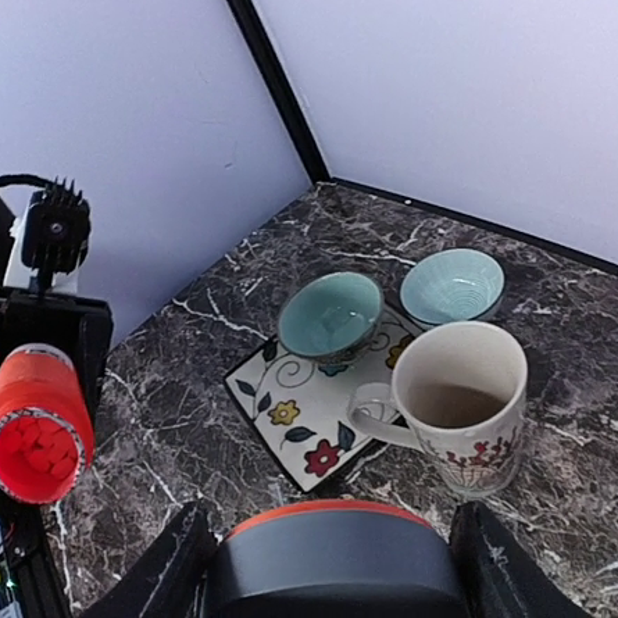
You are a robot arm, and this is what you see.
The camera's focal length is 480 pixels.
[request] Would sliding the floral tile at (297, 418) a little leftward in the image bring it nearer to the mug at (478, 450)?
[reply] no
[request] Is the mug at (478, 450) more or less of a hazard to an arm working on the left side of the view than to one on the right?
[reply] less
